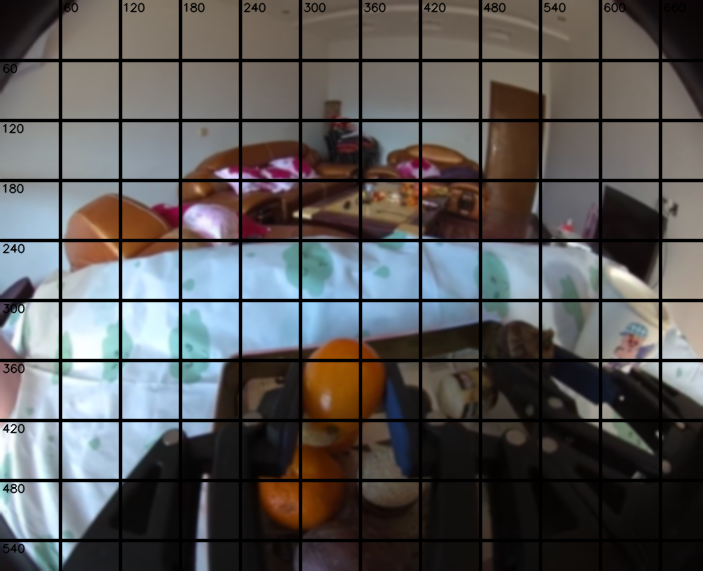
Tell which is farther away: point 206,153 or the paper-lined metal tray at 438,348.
Point 206,153.

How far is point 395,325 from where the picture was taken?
22.0 cm.

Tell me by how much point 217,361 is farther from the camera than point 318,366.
9.9 cm.

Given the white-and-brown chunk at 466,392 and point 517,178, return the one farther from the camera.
Point 517,178.

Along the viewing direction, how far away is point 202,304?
21.0 cm.

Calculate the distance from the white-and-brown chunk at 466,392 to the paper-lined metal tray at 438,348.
5.1 cm.

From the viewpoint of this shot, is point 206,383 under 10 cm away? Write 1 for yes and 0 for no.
0

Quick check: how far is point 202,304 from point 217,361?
5.1 cm.

